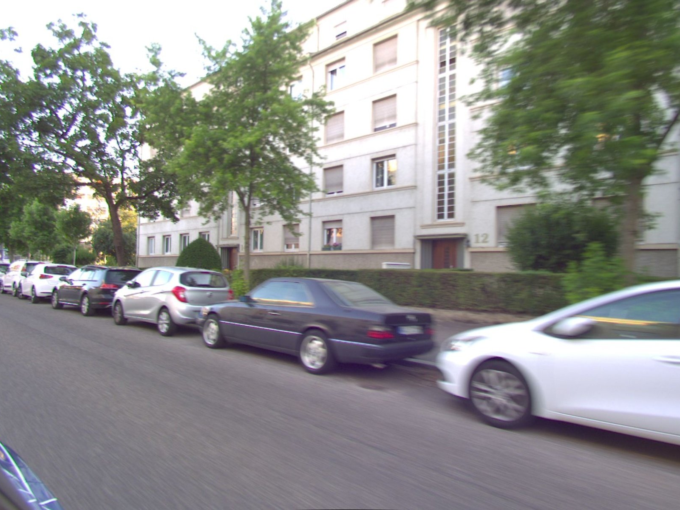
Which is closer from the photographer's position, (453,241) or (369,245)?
(453,241)

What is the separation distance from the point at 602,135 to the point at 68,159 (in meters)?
25.7

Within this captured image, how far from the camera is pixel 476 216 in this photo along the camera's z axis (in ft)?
59.6

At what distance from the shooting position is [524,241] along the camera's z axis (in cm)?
1178

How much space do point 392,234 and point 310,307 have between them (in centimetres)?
1567

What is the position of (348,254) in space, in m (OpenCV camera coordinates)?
(0.48, -0.04, 23.00)

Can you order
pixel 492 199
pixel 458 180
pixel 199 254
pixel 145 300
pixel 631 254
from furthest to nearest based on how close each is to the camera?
pixel 199 254
pixel 458 180
pixel 492 199
pixel 145 300
pixel 631 254

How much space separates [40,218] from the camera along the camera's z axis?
36.0 metres

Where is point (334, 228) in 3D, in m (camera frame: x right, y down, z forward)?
(-0.31, -1.45, 24.11)

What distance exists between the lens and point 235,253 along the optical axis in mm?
31512

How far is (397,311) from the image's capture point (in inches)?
232

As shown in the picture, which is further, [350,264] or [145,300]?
[350,264]

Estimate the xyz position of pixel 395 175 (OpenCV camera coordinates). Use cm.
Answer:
(335, -460, 2504)

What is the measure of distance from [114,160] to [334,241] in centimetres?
1217

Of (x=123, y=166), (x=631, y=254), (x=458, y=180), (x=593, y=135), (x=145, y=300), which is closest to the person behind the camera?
(x=593, y=135)

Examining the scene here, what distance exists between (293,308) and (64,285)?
10.8 metres

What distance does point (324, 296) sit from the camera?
20.1 feet

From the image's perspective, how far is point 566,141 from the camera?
20.3 ft

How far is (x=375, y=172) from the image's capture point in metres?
22.4

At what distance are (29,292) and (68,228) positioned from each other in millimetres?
15443

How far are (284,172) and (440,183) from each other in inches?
371

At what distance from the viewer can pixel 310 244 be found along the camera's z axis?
990 inches

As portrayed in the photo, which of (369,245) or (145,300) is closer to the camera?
(145,300)
